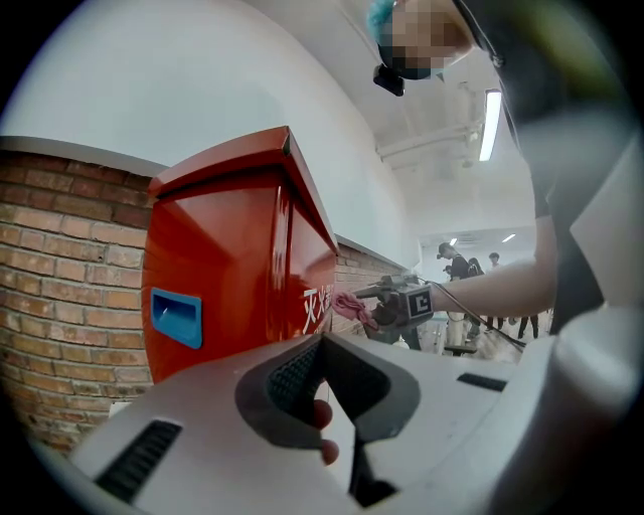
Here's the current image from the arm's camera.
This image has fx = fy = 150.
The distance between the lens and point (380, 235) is 55.2 in.
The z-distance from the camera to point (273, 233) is 3.4 in.
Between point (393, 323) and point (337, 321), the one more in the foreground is point (393, 323).
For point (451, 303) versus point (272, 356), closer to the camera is point (272, 356).
